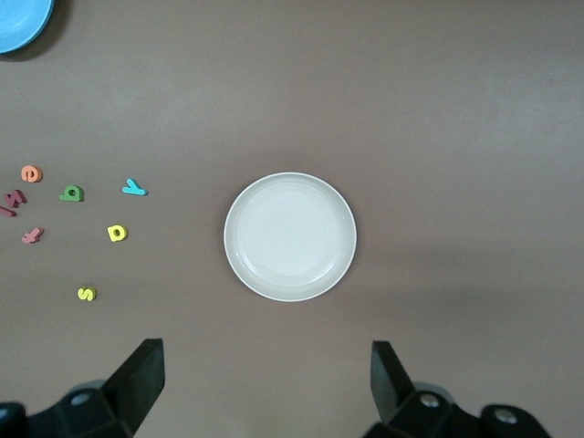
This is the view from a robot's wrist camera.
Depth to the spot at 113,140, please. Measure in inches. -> 21.0 in.
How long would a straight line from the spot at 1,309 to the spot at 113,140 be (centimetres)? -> 34.9 cm.
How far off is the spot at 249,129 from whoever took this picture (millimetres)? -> 528 mm.
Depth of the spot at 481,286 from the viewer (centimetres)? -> 56.3 cm.
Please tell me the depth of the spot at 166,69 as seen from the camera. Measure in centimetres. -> 51.6 cm.
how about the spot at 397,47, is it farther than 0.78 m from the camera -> No.
